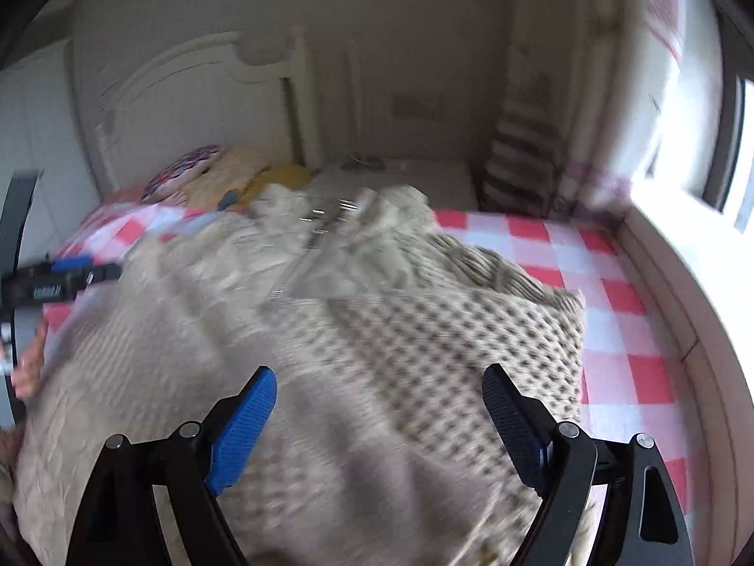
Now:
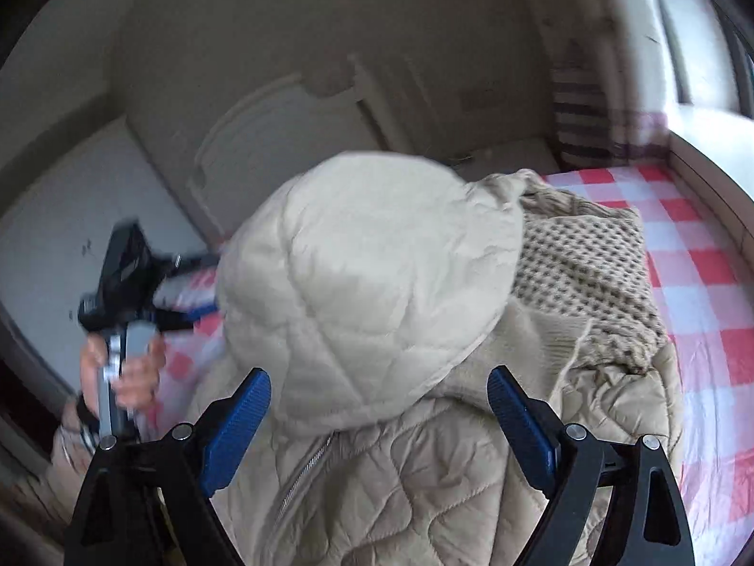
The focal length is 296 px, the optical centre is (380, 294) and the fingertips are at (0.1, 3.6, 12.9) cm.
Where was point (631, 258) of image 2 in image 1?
[564, 375]
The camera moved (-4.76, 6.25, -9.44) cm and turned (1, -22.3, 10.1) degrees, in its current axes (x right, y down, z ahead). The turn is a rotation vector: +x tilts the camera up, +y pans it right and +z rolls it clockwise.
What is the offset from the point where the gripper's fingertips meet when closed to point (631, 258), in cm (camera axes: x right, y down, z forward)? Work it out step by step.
Match in image 1: (564, 375)
Lens distortion: too large to triangulate
Depth ≈ 20.0 cm
Right of the camera ≈ 23.5 cm
Down from the camera ≈ -3.3 cm
From the fingertips = (right, down, depth) - fingertips = (23.5, -3.3, 20.0) - (0.1, 3.6, 12.9) = (23.4, -6.9, 7.1) cm
Between the fingers? no
